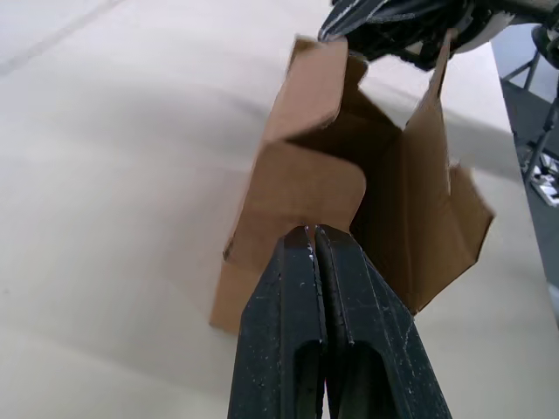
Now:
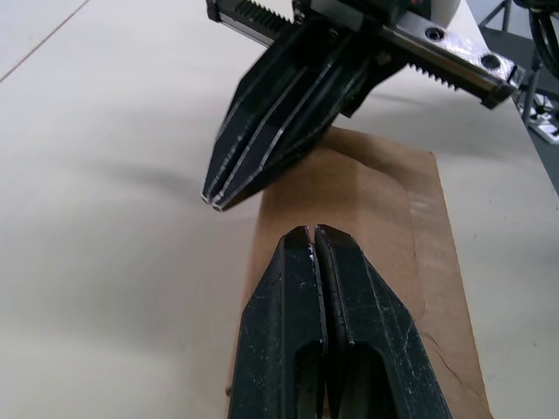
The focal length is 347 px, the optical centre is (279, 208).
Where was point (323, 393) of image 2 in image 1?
on the gripper
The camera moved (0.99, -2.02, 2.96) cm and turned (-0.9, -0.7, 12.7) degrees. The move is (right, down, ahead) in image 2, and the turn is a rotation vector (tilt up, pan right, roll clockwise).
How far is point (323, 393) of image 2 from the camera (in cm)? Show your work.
In image 1: it moves with the camera, so can't triangulate
Depth ≈ 6.2 cm
